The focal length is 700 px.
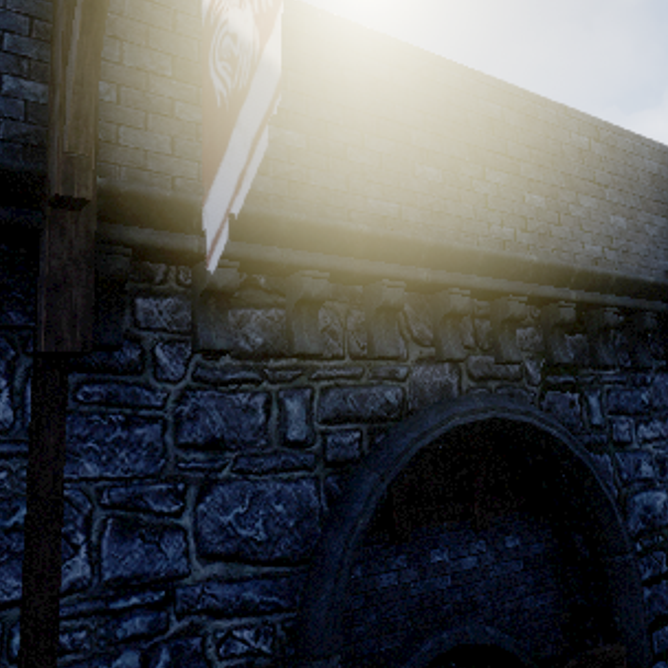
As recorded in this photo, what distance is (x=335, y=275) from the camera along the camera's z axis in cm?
741

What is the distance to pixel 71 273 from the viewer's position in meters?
5.59

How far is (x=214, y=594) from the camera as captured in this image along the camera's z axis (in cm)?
650

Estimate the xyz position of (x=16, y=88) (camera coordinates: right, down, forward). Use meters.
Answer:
(-2.47, -1.95, 5.77)

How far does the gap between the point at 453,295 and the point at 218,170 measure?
455cm

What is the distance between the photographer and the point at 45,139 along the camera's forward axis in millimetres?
5818

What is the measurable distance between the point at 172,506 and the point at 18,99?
3.58m

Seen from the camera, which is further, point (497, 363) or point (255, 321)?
point (497, 363)

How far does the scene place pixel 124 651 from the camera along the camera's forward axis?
603 cm

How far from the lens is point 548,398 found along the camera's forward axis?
9329 millimetres

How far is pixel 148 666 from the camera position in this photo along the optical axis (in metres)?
6.11

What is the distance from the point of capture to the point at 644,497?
1012 centimetres

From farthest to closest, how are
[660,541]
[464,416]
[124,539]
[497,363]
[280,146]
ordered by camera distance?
[660,541]
[497,363]
[464,416]
[280,146]
[124,539]

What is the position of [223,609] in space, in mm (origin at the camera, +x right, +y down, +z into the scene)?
(-941, 2428, 6516)

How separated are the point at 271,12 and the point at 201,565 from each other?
4.71 m

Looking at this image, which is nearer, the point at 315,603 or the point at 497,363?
the point at 315,603

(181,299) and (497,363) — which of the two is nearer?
(181,299)

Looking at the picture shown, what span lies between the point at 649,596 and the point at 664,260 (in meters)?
5.05

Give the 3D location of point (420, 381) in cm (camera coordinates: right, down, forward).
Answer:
(105, 54, 818)

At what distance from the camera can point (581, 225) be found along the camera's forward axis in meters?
9.62

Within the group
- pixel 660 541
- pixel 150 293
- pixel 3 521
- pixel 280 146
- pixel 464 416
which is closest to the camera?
pixel 3 521

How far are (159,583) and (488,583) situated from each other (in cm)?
496

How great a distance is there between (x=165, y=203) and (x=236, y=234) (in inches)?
29.0
